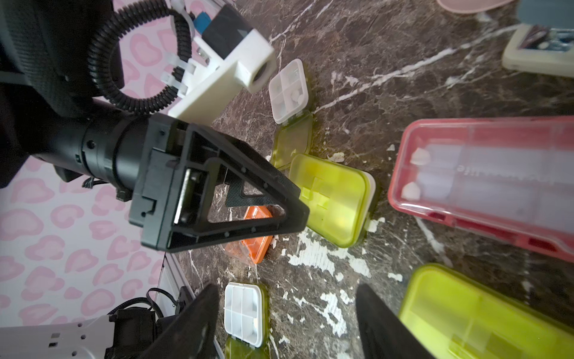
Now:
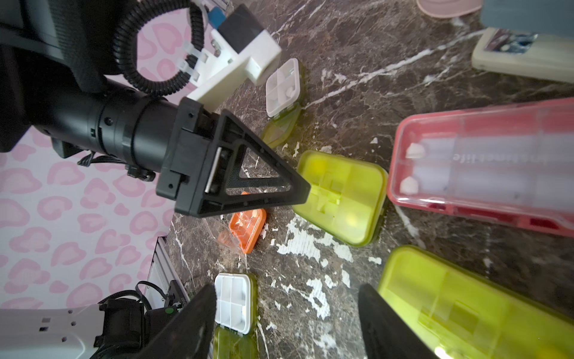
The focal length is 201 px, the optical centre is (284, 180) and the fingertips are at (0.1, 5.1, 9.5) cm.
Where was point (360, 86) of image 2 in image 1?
[374, 89]
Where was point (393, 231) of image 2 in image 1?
[415, 246]
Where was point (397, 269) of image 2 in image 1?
[421, 289]
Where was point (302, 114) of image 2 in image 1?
[312, 119]
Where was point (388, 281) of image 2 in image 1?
[411, 302]
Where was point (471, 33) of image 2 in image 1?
[500, 30]
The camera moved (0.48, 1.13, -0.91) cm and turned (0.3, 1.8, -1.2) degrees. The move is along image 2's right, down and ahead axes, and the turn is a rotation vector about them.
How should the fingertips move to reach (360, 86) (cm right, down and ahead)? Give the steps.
Match in image 1: (374, 89)
Lens distortion: small
With the camera's turn undone = (374, 89) rotated by (-0.3, -1.8, 1.2) degrees = (368, 93)
Disparity in x = 368 - 360 = 8 px, too small to triangulate
Depth: about 22.1 cm
Right of the camera: about 8.4 cm
Down from the camera: about -9.6 cm
Offset = (right, down, depth) - fingertips = (8.4, -9.6, 22.1) - (0.1, 5.1, 9.5) = (8.3, -14.7, 12.6) cm
Between the fingers? no
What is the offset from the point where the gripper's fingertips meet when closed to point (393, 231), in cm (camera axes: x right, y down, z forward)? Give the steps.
Match in image 1: (415, 246)
Lens distortion: small
With the camera's turn undone = (415, 246) rotated by (-0.3, -1.8, 1.2) degrees = (405, 248)
Disparity in y = 248 - 231 = 17 px
Pixels from centre = 248 - 180 = 68 px
Depth = (focal length * move down - pixels from centre * move ahead) / disparity = (201 * 1.13 - 68 * (-0.91)) / 17 = (227.13 - (-61.88)) / 17 = 289.01 / 17 = 17.0 cm
Right of the camera: about 9.2 cm
Down from the camera: about 4.1 cm
Offset = (right, down, depth) - fingertips = (9.2, 4.1, 17.0) - (0.1, 5.1, 9.5) = (9.1, -1.0, 7.5) cm
Between the fingers? no
